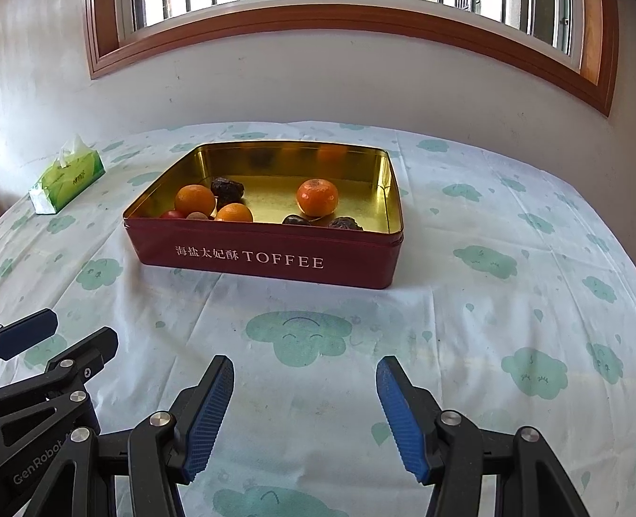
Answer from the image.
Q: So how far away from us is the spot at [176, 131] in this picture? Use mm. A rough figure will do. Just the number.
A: 563
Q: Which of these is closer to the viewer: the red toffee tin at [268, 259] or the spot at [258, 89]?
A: red toffee tin at [268, 259]
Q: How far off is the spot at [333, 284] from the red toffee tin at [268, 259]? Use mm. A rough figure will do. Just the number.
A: 53
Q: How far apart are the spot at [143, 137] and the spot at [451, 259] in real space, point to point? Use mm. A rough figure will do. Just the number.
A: 704
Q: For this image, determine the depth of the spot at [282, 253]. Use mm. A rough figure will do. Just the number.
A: 209
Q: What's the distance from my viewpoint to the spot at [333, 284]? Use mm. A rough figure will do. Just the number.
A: 224
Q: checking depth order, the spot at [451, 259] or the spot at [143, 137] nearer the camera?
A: spot at [451, 259]
